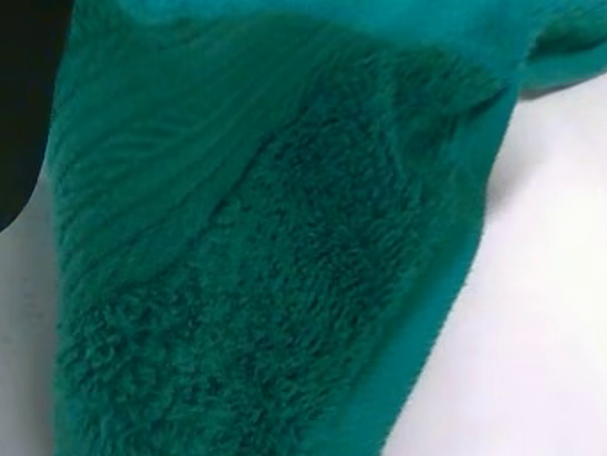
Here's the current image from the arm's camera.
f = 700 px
The depth of the spot at [186, 326] is 140 millimeters.
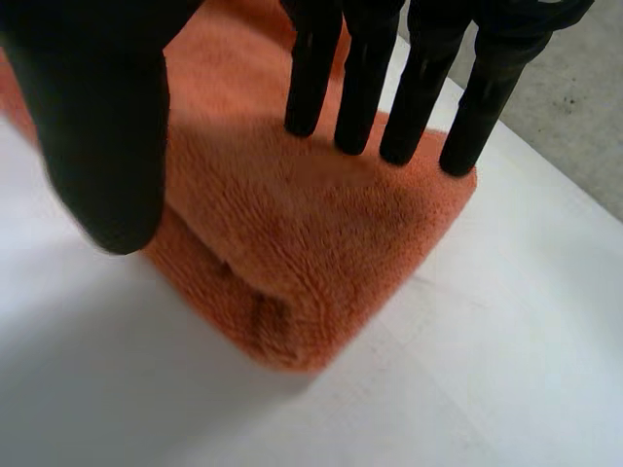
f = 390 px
The depth of the spot at [550, 224] is 369 millimeters.
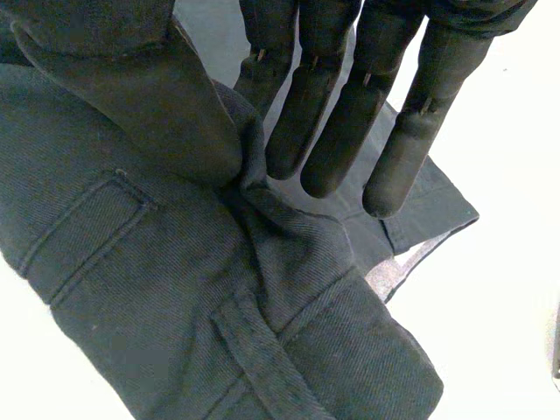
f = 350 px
The depth of the spot at [549, 101] is 567 millimeters.
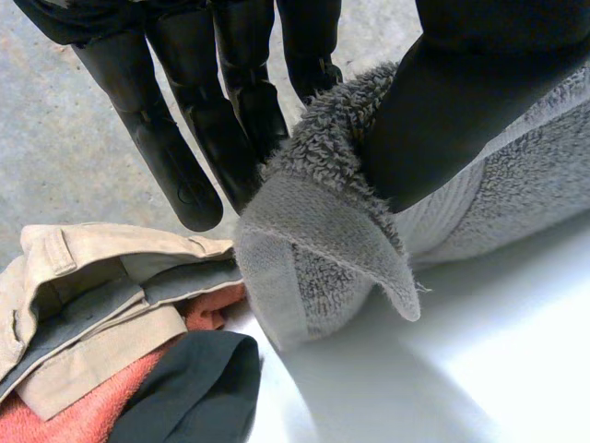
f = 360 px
The depth of the black cloth near [198, 389] is 240 millimeters.
